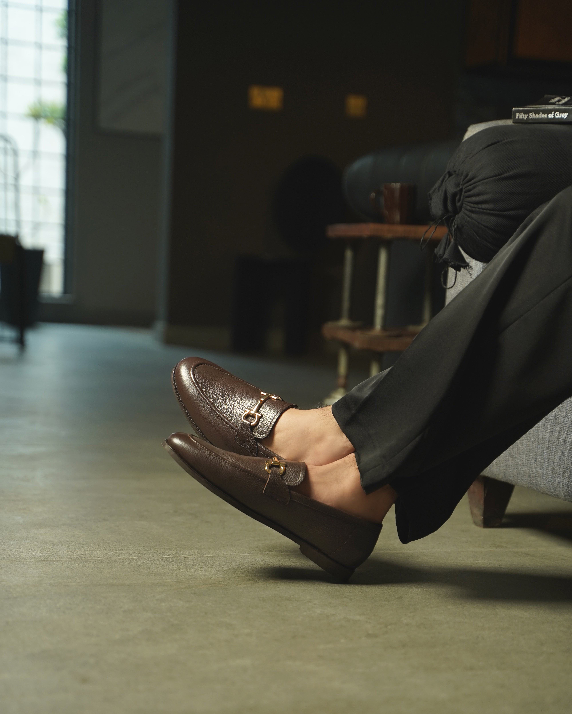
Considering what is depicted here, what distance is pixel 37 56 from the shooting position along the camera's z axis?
20.8ft

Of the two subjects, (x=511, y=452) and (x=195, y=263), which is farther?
(x=195, y=263)

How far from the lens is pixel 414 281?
2545 millimetres

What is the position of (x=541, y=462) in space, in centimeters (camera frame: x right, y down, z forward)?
(37, 15, 107)

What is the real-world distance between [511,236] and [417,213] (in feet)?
4.88

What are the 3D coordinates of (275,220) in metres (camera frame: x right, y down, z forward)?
(-0.07, -0.90, 4.91)

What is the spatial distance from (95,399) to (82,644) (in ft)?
6.08

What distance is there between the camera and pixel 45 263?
654 cm

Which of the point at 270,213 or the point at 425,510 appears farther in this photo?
the point at 270,213

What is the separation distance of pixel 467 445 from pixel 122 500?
27.5 inches

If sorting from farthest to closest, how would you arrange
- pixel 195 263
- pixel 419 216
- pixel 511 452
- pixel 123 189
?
pixel 123 189
pixel 195 263
pixel 419 216
pixel 511 452

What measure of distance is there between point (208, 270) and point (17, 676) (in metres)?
4.33

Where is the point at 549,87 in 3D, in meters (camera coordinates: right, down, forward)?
(1.82, -1.87, 5.17)

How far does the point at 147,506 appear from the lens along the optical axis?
127 cm

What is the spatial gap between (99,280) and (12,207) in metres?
0.96

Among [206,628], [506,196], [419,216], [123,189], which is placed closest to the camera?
[206,628]

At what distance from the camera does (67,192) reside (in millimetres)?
6539

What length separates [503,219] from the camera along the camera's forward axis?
3.12 feet

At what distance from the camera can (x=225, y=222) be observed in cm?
486

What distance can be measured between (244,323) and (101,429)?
2.68 metres

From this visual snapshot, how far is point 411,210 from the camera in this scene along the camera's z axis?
2.32 metres

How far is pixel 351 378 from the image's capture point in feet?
11.5

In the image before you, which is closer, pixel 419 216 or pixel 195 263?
pixel 419 216
